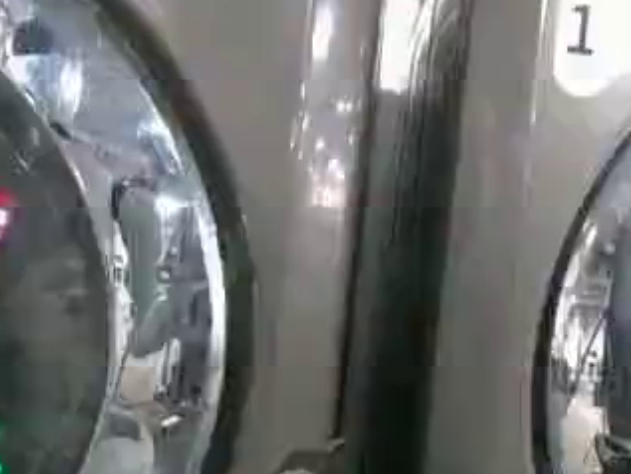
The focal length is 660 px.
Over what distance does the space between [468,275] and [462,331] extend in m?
0.039

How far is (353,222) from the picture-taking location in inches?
19.52

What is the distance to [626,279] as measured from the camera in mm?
444

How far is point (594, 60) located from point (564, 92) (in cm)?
3.0

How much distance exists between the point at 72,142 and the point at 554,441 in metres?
0.379

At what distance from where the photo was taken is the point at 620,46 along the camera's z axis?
440mm

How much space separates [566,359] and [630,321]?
2.17 inches

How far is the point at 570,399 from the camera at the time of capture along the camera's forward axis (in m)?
0.442

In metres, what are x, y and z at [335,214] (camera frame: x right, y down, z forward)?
(0.016, -0.016, 0.485)

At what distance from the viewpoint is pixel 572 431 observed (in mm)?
441

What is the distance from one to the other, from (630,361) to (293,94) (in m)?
0.303

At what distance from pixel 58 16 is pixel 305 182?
18.2 cm

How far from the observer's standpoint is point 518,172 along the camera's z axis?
0.450 meters

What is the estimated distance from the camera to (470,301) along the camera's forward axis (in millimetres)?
452

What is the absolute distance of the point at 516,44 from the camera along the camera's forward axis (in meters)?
0.450

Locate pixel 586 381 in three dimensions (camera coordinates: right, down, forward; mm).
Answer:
(193, 103, 442)

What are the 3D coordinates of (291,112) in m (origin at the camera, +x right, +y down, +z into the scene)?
(-0.014, -0.083, 0.469)

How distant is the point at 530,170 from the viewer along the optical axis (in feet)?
1.474
